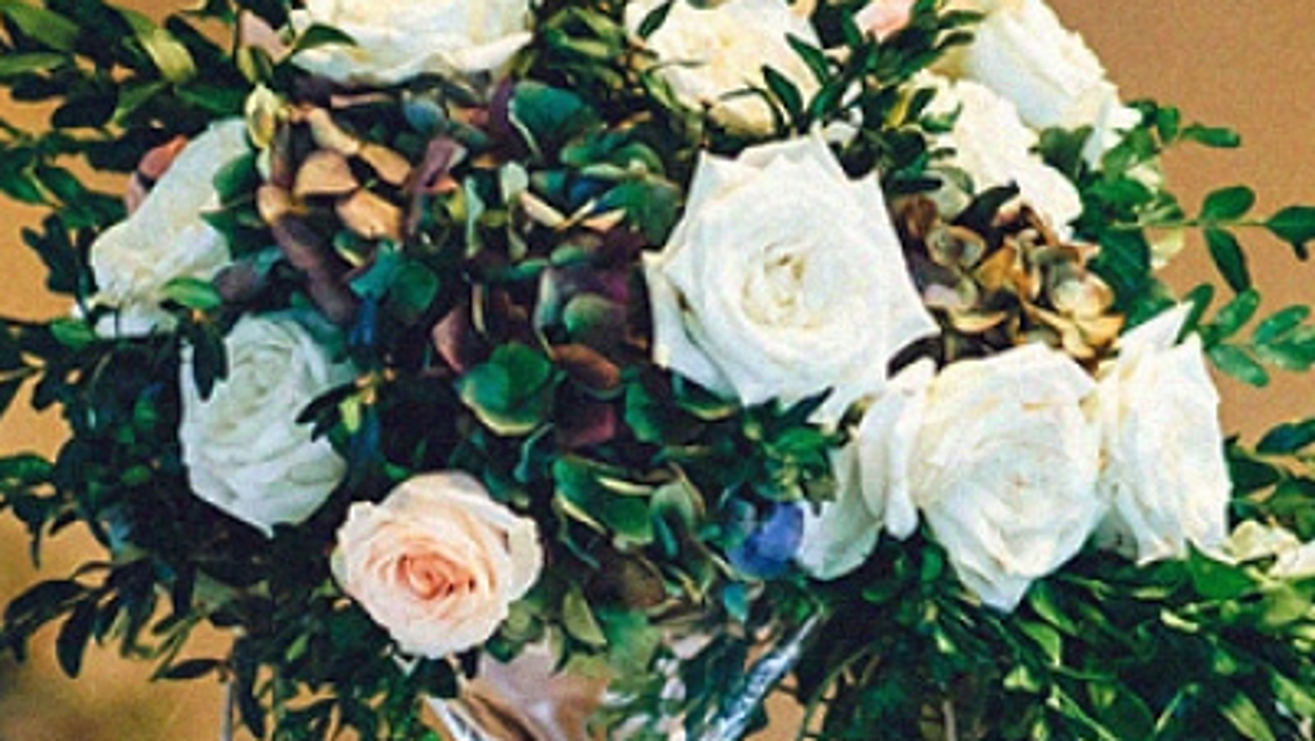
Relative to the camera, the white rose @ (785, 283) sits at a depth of 5.9 feet.
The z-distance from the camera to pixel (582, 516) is 5.9 feet.
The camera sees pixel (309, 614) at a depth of 6.2 feet.
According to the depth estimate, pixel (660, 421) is 6.0 feet from the camera.
